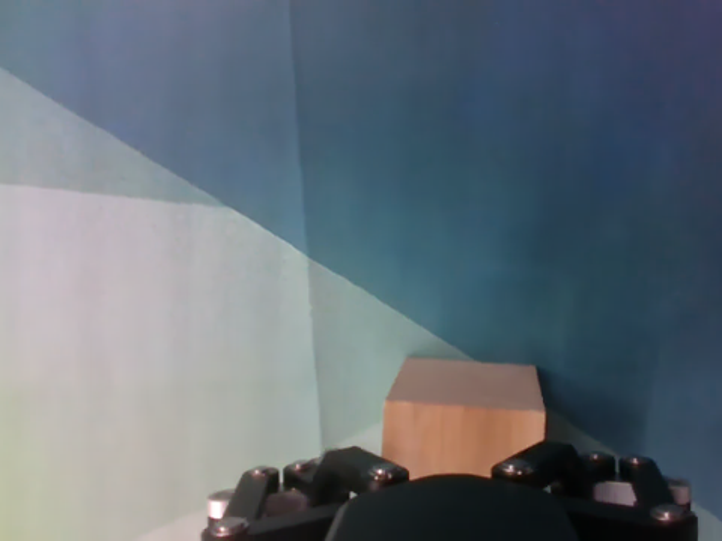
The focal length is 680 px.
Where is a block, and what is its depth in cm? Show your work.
Pixel: (465, 415)
Edge pixels: (383, 417), (544, 424)
Span in the image = sqrt((544 - 383)^2 + (424 - 417)^2) = 161 px
Actual span: about 5.7 cm
Distance = focal length * actual span / span in the image = 680 * 5.7 / 161 = 24.1 cm
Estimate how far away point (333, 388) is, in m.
0.299
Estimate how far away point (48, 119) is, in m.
0.292
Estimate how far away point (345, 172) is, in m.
0.288
